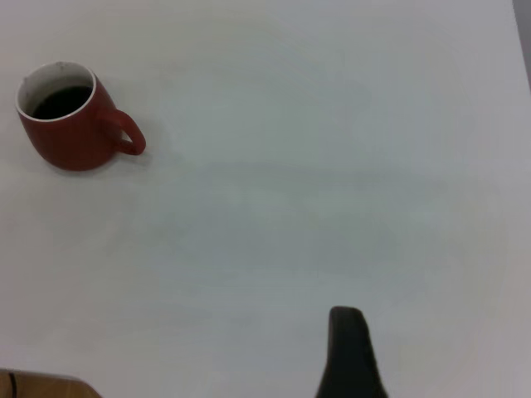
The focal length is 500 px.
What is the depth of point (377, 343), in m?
0.472
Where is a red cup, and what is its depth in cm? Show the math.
Position in the image: (78, 141)
Opposite edges: (39, 152), (108, 94)
Apparent span = sqrt((108 - 39)**2 + (152 - 94)**2) = 90 px
True span ~ 9.6 cm
Depth = focal length * true span / apparent span = 500 * 9.6 / 90 = 53.3 cm
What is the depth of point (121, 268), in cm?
50.6
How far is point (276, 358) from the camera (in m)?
0.465
